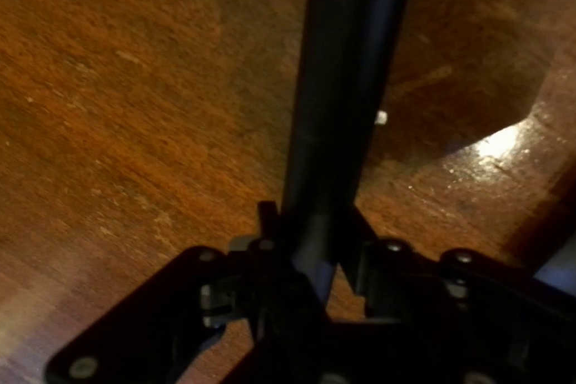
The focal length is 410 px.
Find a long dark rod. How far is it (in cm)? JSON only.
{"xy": [354, 12], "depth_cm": 9.7}
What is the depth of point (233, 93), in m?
0.18
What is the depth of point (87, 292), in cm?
31.4
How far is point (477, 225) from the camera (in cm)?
17.5
